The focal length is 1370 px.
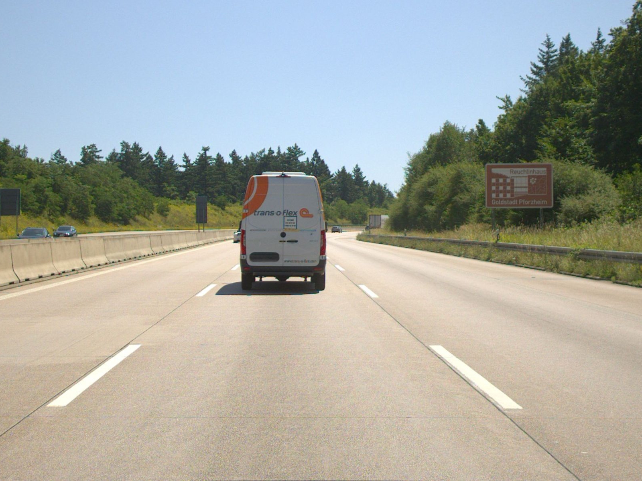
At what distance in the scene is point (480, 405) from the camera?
11.4m

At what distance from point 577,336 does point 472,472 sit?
1040cm

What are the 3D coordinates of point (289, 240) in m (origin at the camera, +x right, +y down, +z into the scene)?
(-0.66, 0.00, 29.30)

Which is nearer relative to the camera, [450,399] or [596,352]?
[450,399]

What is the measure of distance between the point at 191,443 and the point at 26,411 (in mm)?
2128

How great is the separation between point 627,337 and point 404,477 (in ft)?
35.1

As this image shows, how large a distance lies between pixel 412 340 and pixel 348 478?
9476mm

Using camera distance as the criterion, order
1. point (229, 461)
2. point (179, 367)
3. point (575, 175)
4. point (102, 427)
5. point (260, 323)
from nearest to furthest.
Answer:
point (229, 461)
point (102, 427)
point (179, 367)
point (260, 323)
point (575, 175)

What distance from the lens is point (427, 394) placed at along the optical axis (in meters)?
12.1

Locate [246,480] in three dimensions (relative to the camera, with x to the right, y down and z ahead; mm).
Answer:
(-429, 1382, 7963)

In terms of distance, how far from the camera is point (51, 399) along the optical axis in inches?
454

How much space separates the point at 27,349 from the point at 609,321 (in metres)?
9.31

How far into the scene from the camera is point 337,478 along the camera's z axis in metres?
8.03

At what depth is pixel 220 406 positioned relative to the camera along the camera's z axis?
11191 millimetres

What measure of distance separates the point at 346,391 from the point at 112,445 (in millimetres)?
3502

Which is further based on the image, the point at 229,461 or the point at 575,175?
the point at 575,175

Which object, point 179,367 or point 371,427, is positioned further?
point 179,367

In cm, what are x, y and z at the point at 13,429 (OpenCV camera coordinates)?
(-221, 135, 984)

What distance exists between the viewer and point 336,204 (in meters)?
29.5

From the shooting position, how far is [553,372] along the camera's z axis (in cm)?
1394

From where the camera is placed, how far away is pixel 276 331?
745 inches

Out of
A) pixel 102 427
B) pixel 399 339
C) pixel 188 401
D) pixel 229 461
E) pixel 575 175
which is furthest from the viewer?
pixel 575 175

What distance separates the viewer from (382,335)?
719 inches
